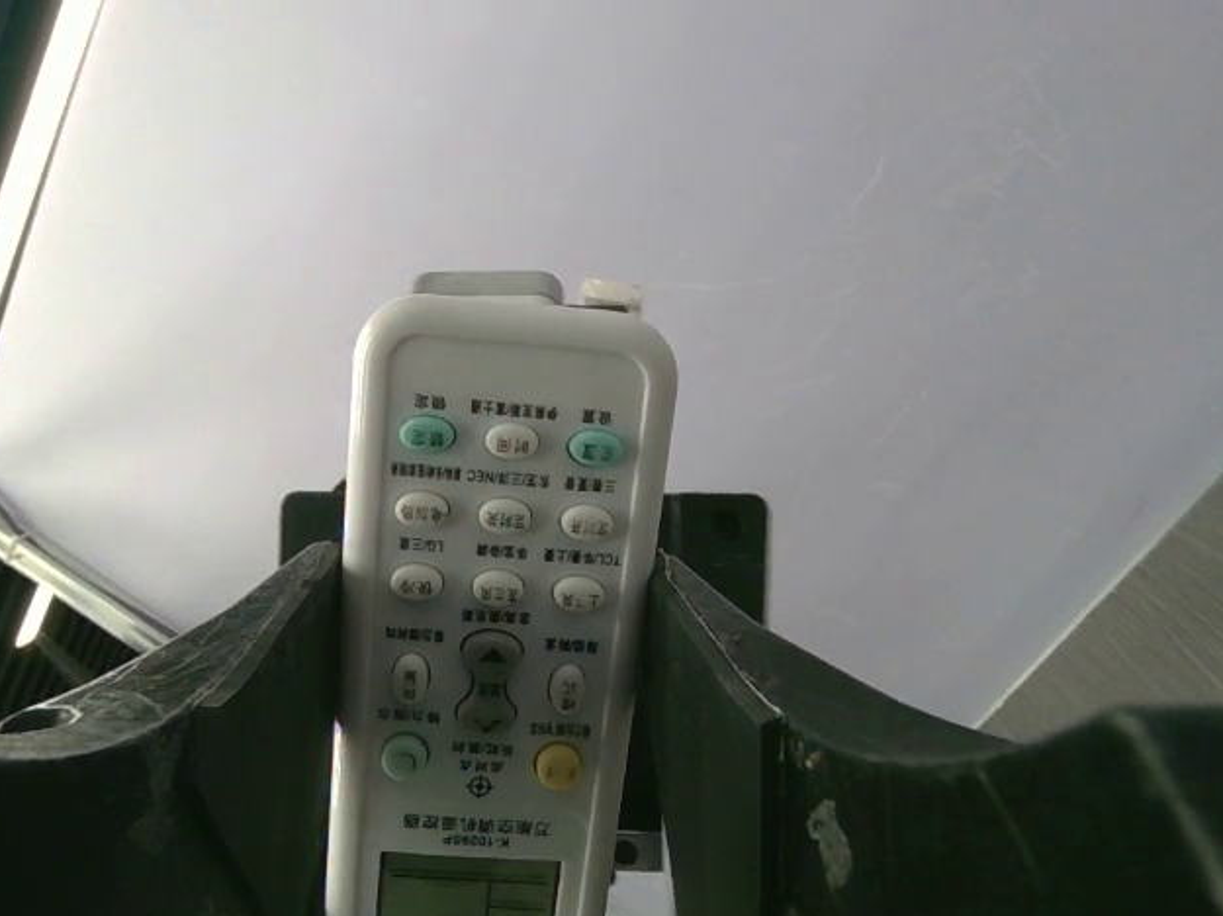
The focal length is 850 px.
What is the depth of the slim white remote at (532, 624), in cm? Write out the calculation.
True size ≈ 4.5 cm
Opposite edges: (345, 611), (638, 632)
Size in pixels = √((638 − 345)² + (632 − 611)²) = 294 px
Distance from the camera = focal length × true size / size in pixels = 850 × 4.5 / 294 = 13.0 cm
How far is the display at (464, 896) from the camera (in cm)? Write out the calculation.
True size ≈ 2.9 cm
Opposite edges: (380, 896), (554, 896)
Size in pixels = 554 − 380 = 174 px
Distance from the camera = focal length × true size / size in pixels = 850 × 2.9 / 174 = 14.2 cm
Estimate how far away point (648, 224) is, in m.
0.673
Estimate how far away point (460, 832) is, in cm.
13.5
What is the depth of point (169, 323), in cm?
78.2
